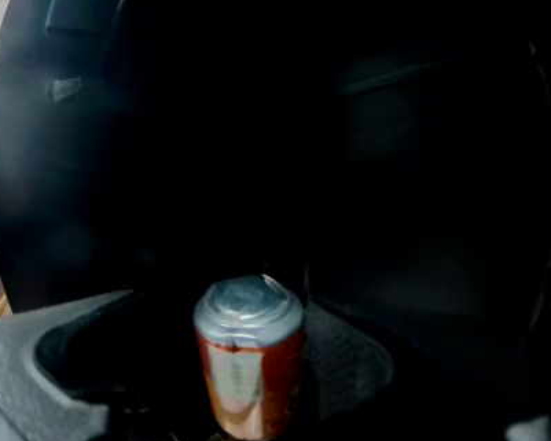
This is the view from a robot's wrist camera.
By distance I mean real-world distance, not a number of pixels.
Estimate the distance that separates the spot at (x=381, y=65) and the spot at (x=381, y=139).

8.2 cm

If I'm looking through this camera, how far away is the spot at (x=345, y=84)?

21.4 cm

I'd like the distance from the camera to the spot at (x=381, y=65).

18.7 cm

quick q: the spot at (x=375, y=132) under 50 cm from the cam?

Yes

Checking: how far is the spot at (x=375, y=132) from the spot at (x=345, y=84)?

6.6 cm

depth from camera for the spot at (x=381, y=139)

21.4 cm

